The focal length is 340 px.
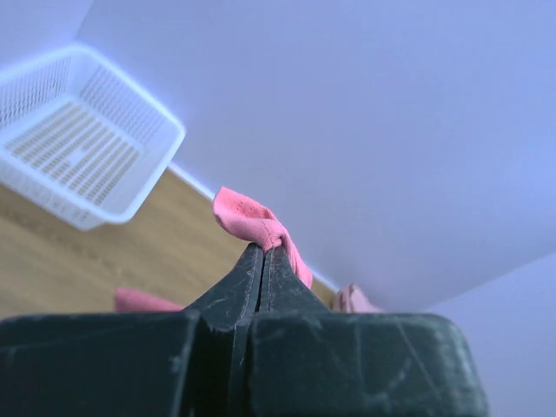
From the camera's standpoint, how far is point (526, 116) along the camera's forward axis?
2.218 feet

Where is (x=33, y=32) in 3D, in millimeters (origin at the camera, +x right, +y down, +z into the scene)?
(-375, -275, 511)

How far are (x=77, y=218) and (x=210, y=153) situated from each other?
347 millimetres

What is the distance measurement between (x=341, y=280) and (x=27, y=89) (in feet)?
2.912

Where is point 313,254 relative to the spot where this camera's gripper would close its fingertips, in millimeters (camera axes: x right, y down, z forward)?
(101, 105, 842)

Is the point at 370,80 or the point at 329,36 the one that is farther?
the point at 370,80

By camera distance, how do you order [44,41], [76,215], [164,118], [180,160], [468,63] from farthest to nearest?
[180,160] > [164,118] > [468,63] > [44,41] > [76,215]

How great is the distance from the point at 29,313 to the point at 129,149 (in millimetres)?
400

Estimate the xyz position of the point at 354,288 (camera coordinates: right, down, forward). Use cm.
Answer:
(20.8, 21.3, 96.1)

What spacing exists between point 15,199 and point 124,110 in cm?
30.0

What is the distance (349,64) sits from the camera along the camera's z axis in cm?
64.7

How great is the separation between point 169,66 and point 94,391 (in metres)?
0.751

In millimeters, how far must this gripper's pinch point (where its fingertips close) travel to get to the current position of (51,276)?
484

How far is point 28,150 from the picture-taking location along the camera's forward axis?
0.569m

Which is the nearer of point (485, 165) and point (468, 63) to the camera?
point (468, 63)

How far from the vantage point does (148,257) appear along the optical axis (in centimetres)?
63.4

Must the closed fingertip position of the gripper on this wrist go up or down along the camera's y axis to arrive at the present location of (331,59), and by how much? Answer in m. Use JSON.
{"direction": "up", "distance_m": 0.309}

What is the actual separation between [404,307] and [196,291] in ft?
2.433

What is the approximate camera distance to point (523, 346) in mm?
852

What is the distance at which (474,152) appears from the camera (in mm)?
739

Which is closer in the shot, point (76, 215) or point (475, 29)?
point (76, 215)

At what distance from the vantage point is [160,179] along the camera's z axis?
2.516ft

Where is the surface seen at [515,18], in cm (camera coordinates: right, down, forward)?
(39.6, -32.8, 56.7)

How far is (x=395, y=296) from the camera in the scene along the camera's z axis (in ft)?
3.553

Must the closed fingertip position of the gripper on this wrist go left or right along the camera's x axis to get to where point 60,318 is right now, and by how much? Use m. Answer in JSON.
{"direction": "left", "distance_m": 0.017}

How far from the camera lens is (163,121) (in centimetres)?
74.2

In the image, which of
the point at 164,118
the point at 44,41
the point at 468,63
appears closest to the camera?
the point at 44,41
